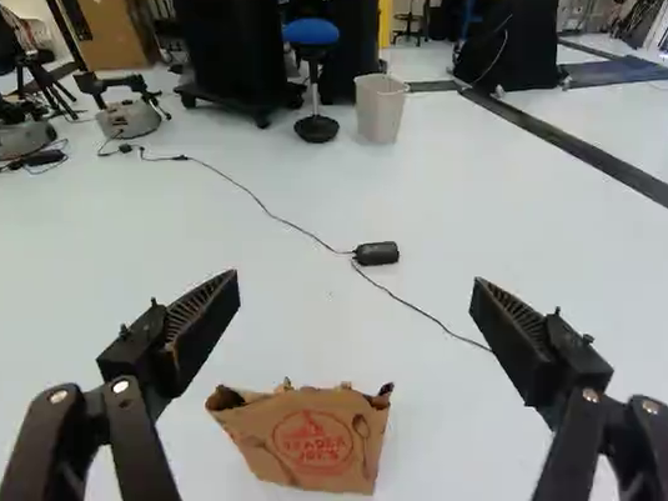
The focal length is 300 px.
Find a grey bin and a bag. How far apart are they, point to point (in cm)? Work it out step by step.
Grey bin: at (381, 108), depth ~ 190.2 cm
Bag: at (312, 441), depth ~ 65.3 cm
Gap in the image plane ~ 120.4 cm
Depth gap = 190.2 - 65.3 = 124.9 cm
Total distance = sqrt(gap in the image plane**2 + depth gap**2) = sqrt(120.4**2 + 124.9**2) = 173.5 cm
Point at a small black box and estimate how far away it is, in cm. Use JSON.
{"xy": [376, 255], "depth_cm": 126.6}
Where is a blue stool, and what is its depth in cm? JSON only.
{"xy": [312, 34], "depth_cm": 151.7}
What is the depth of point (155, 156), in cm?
189.3
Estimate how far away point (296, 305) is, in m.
1.121
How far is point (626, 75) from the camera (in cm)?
347.6
